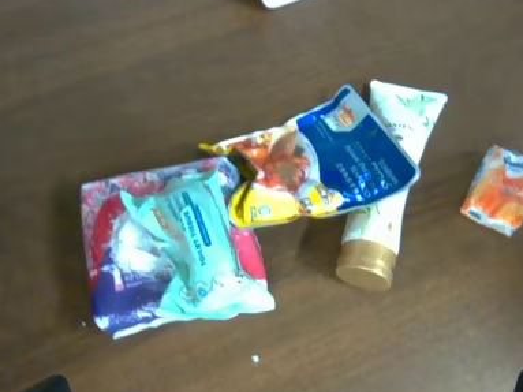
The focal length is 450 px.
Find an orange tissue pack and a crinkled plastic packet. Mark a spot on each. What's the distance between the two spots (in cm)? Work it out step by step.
Orange tissue pack: pixel (508, 174), depth ≈ 40.8 cm
Crinkled plastic packet: pixel (327, 165), depth ≈ 39.3 cm
Difference in the image plane ≈ 16.9 cm
Depth difference = 40.8 - 39.3 = 1.5 cm
Distance = √(difference in the image plane² + depth difference²) = √(16.9² + 1.5²) = 17.0 cm
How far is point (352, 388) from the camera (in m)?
0.372
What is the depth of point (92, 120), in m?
0.438
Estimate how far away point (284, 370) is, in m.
0.374
